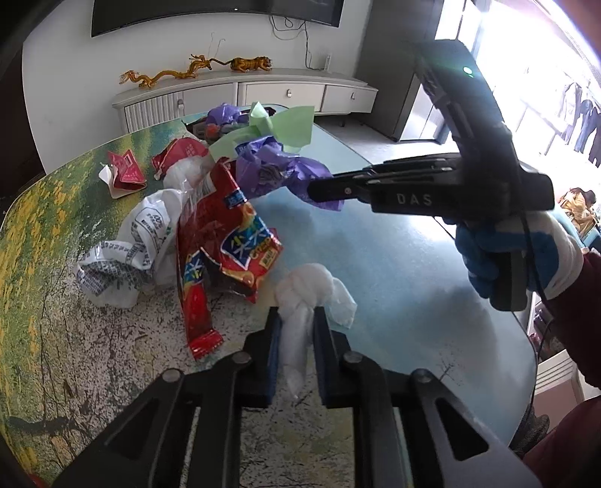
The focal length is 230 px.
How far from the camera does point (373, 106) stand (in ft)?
5.230

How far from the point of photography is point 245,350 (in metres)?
0.085

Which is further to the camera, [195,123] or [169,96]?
[169,96]

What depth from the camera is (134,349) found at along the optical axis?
0.339 ft

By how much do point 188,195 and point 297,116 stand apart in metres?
0.115

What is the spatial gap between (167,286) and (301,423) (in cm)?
11.7

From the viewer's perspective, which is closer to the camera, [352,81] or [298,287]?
[298,287]

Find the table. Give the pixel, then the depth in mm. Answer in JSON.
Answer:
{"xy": [394, 270], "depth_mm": 159}

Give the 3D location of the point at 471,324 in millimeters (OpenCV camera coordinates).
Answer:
(138, 57, 138)

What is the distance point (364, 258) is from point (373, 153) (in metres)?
1.443

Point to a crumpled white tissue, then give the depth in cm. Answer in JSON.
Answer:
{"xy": [312, 288], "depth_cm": 12.2}

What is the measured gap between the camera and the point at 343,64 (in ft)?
4.630

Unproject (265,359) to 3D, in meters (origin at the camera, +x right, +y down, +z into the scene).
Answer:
(-0.012, 0.039, 0.079)

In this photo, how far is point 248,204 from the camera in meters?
0.115

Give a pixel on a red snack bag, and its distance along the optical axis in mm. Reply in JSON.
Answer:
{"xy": [222, 240], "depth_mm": 113}

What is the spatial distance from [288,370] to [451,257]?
0.165 m

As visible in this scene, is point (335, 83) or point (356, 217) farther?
point (335, 83)

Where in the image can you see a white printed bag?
[131,244]

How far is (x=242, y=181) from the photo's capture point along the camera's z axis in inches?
5.95

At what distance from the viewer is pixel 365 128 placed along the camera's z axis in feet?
5.456

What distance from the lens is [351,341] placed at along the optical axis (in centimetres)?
12.8
